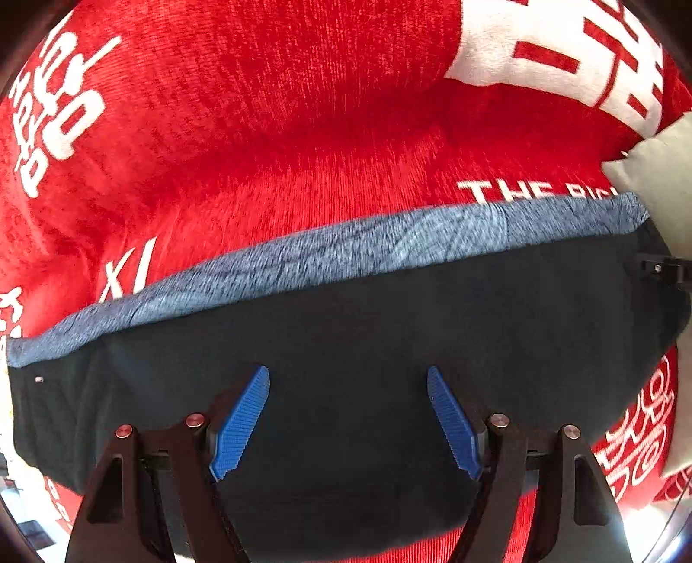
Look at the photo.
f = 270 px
Let me know the depth of the spot at (263, 202). Measure in m. -> 0.189 m
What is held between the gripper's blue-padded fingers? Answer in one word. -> Nothing
How far is the spot at (540, 383) from me, looking through this camera, in m? -> 0.108 m
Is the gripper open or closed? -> The gripper is open, with its two fingers set wide apart.
Which has more distance from the camera: the spot at (314, 278) or the spot at (398, 175)? -> The spot at (398, 175)
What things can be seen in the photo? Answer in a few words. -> Red fabric with white characters, black cloth with a blue-grey edge, pale cushion-like object, gripper fingers
How far apart are the red blanket seen at (303, 152) and the spot at (263, 202) in real space, point to point, in m? -> 0.051 m
